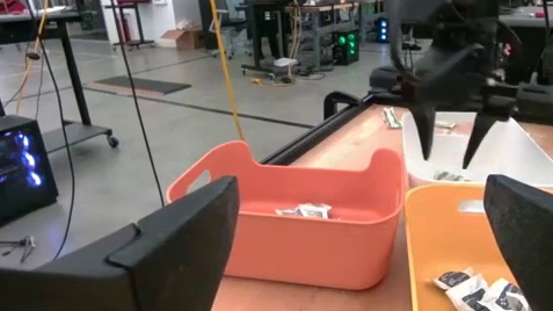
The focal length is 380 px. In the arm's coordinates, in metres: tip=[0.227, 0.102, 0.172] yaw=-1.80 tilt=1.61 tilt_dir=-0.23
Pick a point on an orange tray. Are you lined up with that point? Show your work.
Orange tray: at (318, 252)
Going straight down, the gripper lands: below the image
Gap right in the image ≈ -0.022 m
Gap up in the image ≈ 0.142 m
Image right, in the arm's axes = (cos(yaw), sin(yaw)) = (cos(-1.80), sin(-1.80)) = (-0.227, -0.974)
Image up, in the arm's axes = (-sin(yaw), cos(yaw)) = (0.974, -0.227)
Move = gap right * image right + gap up * image up = -0.022 * (-0.227, -0.974) + 0.142 * (0.974, -0.227) = (0.143, -0.011) m
New position = tip + move = (0.227, 0.102) + (0.143, -0.011) = (0.370, 0.091) m
Length of the move = sqrt(0.143^2 + (-0.011)^2) = 0.143 m
Lined up (within 0.02 m)? 0.143 >= 0.02, so no
